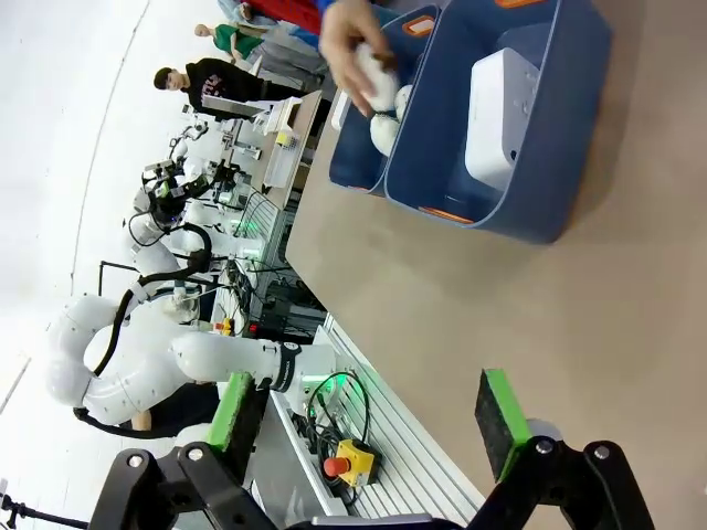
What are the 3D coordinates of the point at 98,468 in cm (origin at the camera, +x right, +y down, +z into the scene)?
(-216.0, 165.5, 260.5)

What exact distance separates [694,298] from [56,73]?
5895mm

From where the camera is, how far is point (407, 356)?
0.501 metres

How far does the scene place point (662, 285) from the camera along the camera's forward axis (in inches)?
9.27

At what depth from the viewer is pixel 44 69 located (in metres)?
3.528

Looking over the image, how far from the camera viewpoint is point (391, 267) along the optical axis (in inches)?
22.88

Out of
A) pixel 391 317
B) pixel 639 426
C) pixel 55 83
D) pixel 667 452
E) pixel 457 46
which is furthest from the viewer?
pixel 55 83

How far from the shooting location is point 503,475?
0.097 metres

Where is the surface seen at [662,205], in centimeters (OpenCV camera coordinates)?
(23.9, -5.2, 24.3)

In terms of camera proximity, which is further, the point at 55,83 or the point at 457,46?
the point at 55,83

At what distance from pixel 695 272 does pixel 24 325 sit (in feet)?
17.273

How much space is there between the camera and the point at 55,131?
12.514 feet

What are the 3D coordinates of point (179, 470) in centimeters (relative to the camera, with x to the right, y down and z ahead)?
(-4.4, 5.0, 8.6)

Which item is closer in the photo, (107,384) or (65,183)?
(107,384)

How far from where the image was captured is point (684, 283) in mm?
218

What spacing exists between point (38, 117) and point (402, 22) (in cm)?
537.9

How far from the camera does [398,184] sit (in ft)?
1.475

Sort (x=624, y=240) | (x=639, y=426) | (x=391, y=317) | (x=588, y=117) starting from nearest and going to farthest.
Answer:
(x=639, y=426)
(x=624, y=240)
(x=588, y=117)
(x=391, y=317)

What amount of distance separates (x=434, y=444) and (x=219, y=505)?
2.036 feet

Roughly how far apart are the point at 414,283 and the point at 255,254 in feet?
5.076

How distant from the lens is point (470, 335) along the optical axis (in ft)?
1.349

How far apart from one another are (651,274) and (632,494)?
0.243 metres

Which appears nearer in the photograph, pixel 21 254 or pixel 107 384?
pixel 107 384
